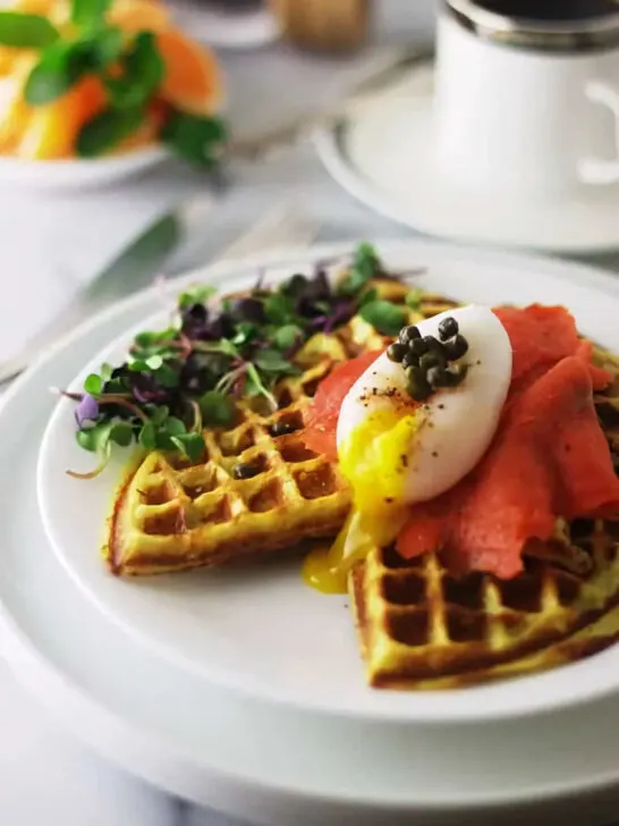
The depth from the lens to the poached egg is 396 millimeters.
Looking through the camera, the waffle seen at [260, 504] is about 414 millimeters away.
